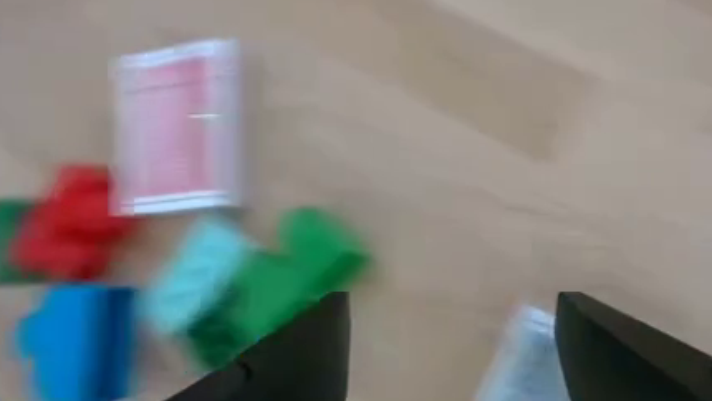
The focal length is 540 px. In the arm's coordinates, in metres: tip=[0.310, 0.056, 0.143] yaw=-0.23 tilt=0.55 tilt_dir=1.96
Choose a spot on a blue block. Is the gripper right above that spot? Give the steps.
Blue block: pixel (76, 333)
Going straight down, the gripper lands at: (531, 287)
Error right in the image ≈ -0.227 m
Error up in the image ≈ -0.025 m
Image right, in the arm's axes = (cos(yaw), sin(yaw)) = (cos(-0.23), sin(-0.23)) = (0.974, -0.228)
Image up, in the arm's axes = (-sin(yaw), cos(yaw)) = (0.228, 0.974)
Move = error right × image right + error up × image up = -0.227 × (0.974, -0.228) + (-0.025) × (0.228, 0.974) = (-0.227, 0.027) m
Target = tip + move = (0.310, 0.056) + (-0.227, 0.027) = (0.083, 0.083) m
Distance to move = √((-0.227)² + 0.027²) = 0.229 m
Lined up (within 0.02 m)? 0.229 ≥ 0.02, so no
